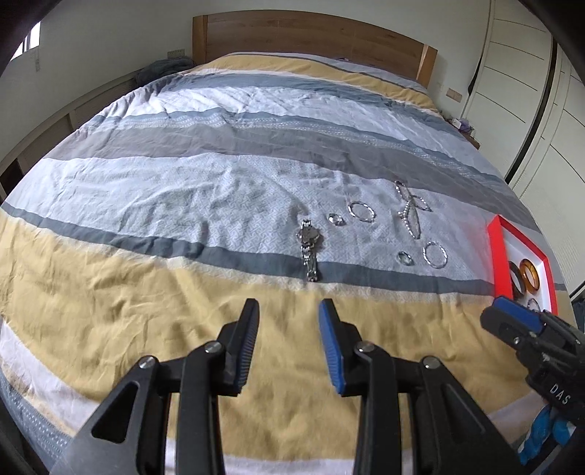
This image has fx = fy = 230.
**Question:** Pick the farther one: the point at (168, 293) or the point at (204, 234).
**Answer:** the point at (204, 234)

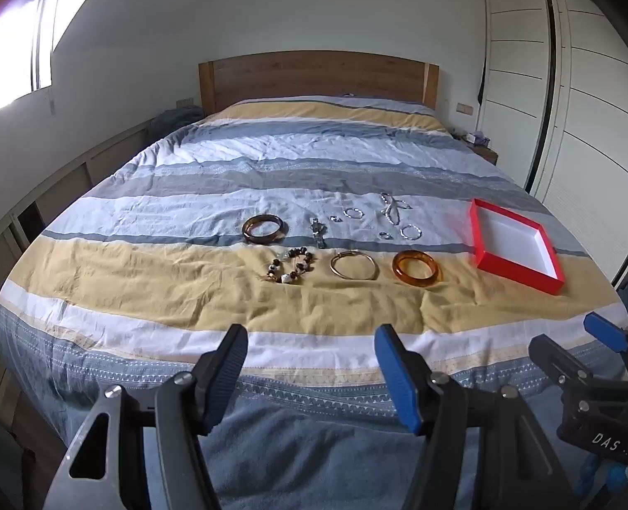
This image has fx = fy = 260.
**Question:** Pick the farther one: the point at (433, 79) or the point at (107, 334).
**Answer:** the point at (433, 79)

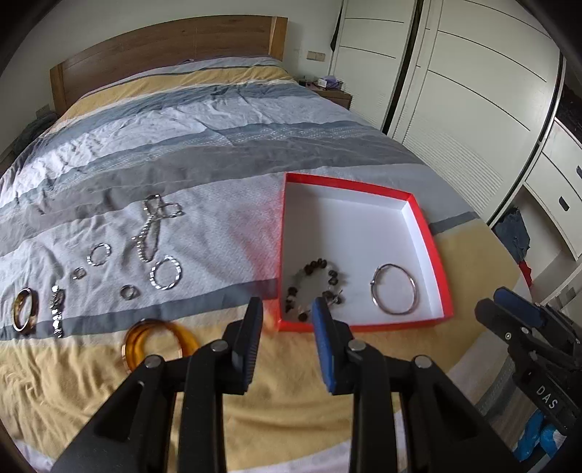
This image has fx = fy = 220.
**Question:** Pick the farther one: the point at (180, 371) or the point at (215, 78).
**Answer:** the point at (215, 78)

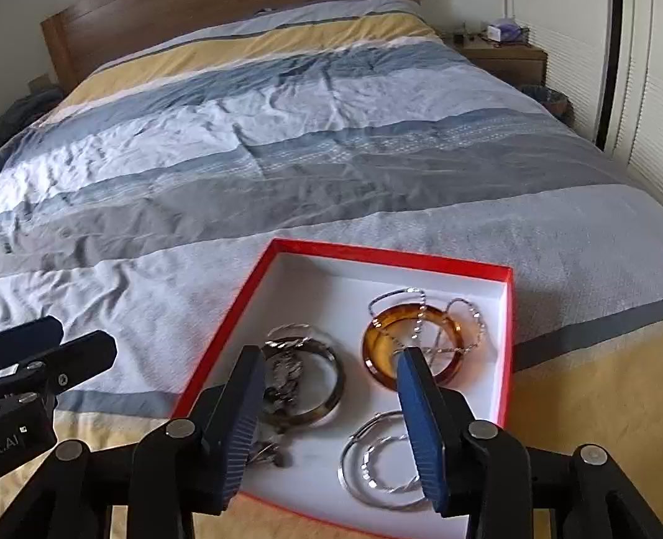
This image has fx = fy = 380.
**Question:** Pick the farther one: the point at (245, 372) or the point at (368, 27).
**Answer:** the point at (368, 27)

